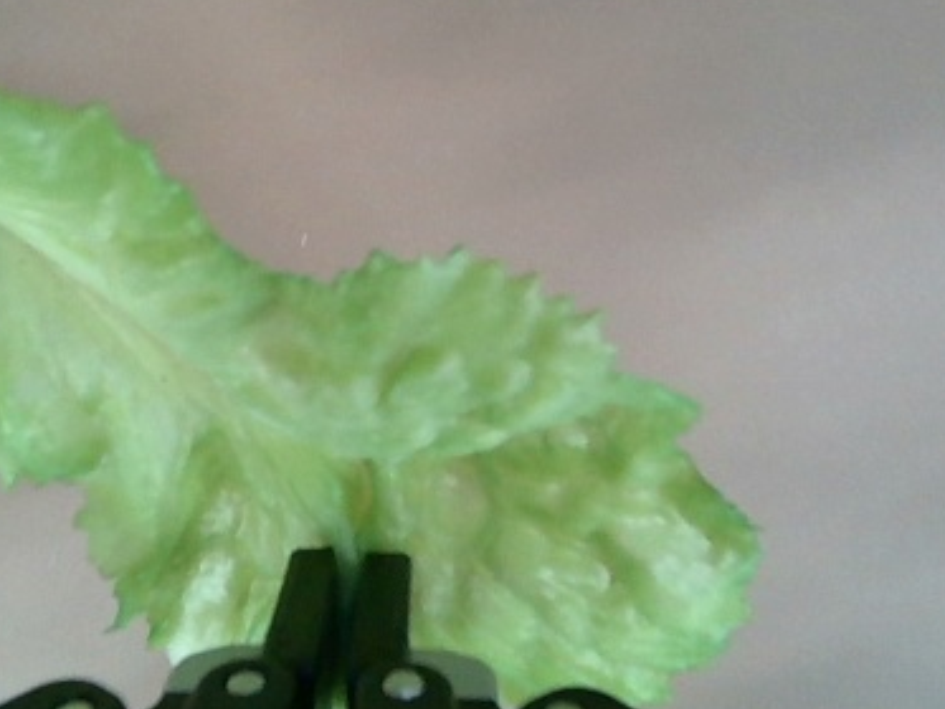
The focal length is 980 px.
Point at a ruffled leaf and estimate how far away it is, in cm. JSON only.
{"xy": [239, 406], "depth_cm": 15.1}
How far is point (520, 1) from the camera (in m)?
0.29
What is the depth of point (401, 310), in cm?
15.1
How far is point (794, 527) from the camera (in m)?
0.48
